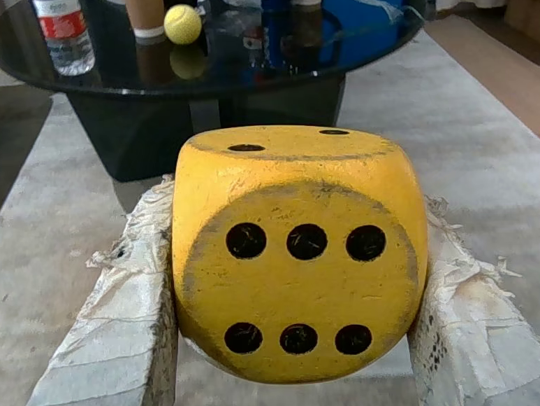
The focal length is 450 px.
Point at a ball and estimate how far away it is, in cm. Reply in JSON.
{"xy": [183, 24], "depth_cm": 77.3}
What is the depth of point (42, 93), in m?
1.706
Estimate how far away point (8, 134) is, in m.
1.483
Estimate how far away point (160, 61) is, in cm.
77.1
